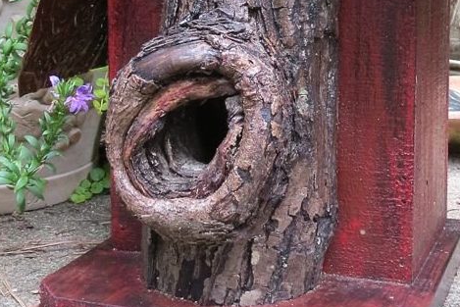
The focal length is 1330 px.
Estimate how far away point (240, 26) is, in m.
0.746
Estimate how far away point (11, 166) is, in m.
0.904
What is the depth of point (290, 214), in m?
0.769
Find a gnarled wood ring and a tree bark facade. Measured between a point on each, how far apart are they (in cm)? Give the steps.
Gnarled wood ring: pixel (197, 134), depth: about 78.3 cm
Tree bark facade: pixel (239, 5), depth: about 75.5 cm
Gap across the image: about 8.1 cm
Depth gap = 78.3 - 75.5 = 2.8 cm
Distance = sqrt(gap across the image^2 + depth gap^2) = sqrt(8.1^2 + 2.8^2) = 8.6 cm
